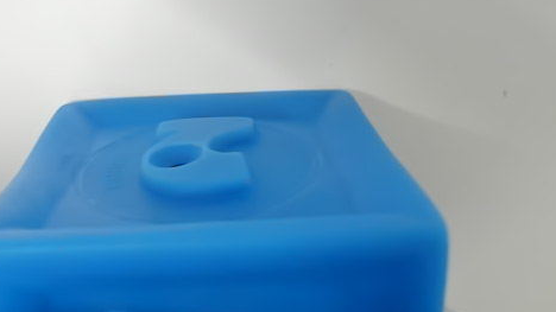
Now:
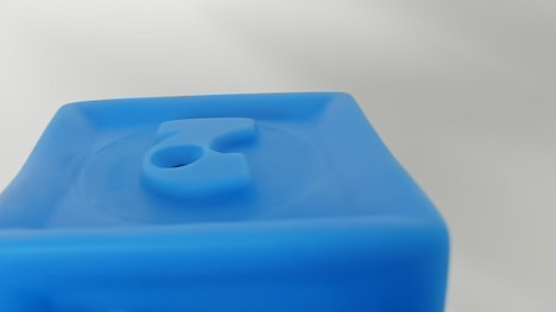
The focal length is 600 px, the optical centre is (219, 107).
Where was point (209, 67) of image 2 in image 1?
out of view
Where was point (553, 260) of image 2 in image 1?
out of view
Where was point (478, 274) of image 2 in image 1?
out of view
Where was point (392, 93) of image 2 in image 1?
out of view
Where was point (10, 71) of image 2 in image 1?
out of view
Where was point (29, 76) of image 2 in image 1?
out of view
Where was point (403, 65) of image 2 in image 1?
out of view
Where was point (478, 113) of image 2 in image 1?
out of view
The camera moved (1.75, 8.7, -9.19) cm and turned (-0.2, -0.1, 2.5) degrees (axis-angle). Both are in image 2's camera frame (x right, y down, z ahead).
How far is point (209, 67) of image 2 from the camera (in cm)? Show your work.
Match in image 1: out of view, so can't triangulate
Depth ≈ 22.6 cm
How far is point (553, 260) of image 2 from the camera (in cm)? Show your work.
Match in image 1: out of view, so can't triangulate
Depth ≈ 24.9 cm
